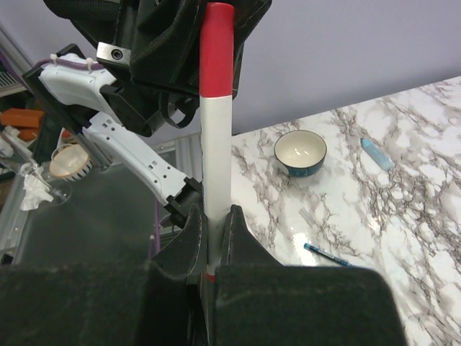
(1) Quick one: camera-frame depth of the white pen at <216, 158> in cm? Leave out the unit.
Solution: 11.3
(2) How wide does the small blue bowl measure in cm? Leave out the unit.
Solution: 11.2
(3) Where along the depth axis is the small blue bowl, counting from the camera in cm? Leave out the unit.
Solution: 66.3
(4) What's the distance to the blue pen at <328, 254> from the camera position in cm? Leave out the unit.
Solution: 54.2
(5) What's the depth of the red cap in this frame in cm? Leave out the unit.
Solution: 9.8
